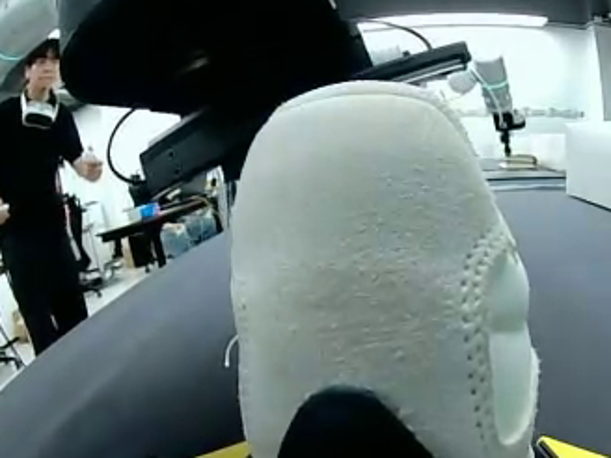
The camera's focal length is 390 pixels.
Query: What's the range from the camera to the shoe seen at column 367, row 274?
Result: 7cm.
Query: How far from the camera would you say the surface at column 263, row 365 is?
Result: 8cm.
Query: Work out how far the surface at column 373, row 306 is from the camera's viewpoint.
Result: 7cm.
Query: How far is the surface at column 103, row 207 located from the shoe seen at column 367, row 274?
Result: 619cm.
